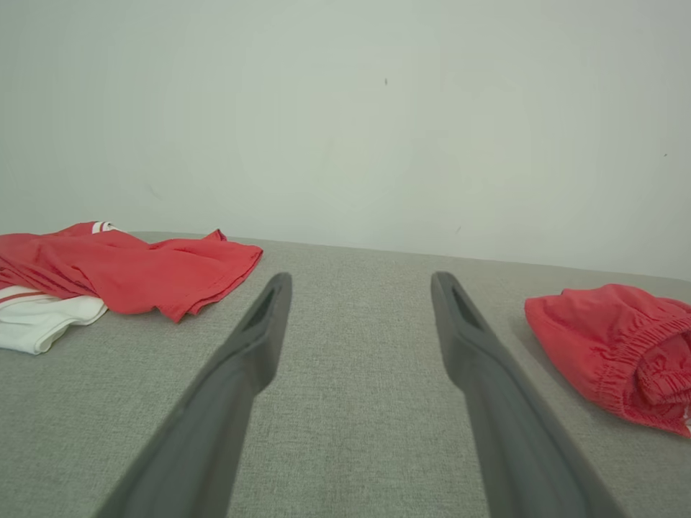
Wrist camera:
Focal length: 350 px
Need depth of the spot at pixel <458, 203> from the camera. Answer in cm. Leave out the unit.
68.0
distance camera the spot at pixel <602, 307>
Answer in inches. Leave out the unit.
11.2
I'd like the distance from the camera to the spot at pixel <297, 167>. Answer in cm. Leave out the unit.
65.3
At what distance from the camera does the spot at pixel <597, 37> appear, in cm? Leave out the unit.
57.5
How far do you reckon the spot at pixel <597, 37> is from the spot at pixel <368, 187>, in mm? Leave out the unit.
460
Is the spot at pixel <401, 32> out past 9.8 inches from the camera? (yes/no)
Yes.
